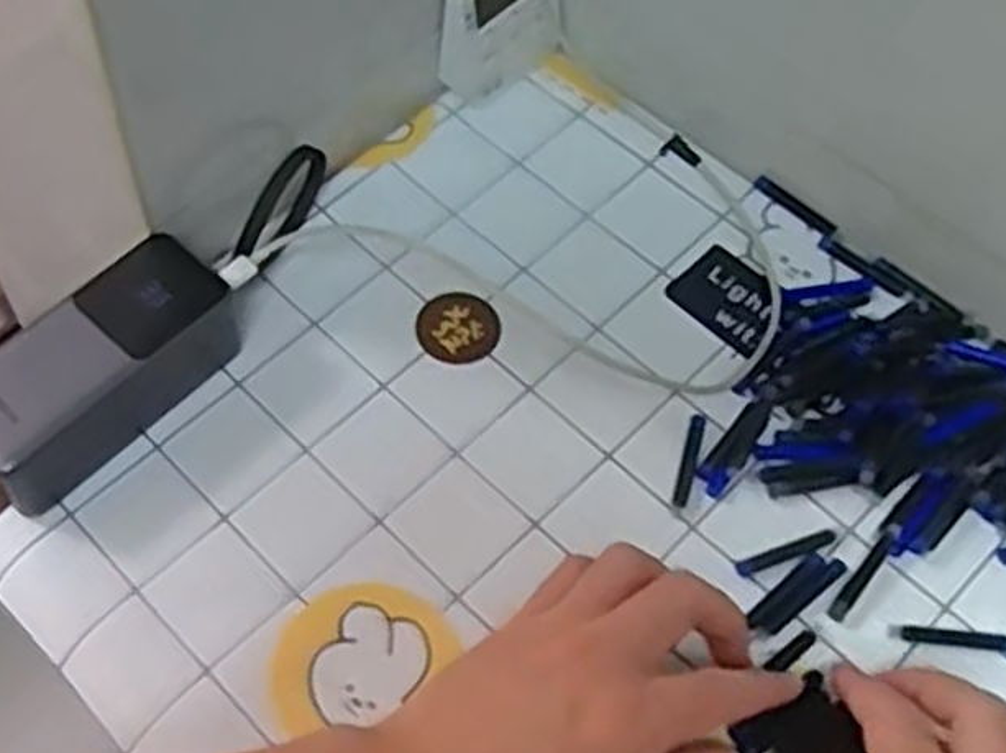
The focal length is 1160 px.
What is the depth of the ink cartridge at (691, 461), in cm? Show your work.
Opposite edges: (699, 413), (678, 510)
Actual size ≈ 4.4 cm
Size in the image = √((699 − 678)² + (510 − 413)²) = 99 px
Depth = focal length × actual size ÷ size in the image = 1160 × 4.4 ÷ 99 = 51.6 cm
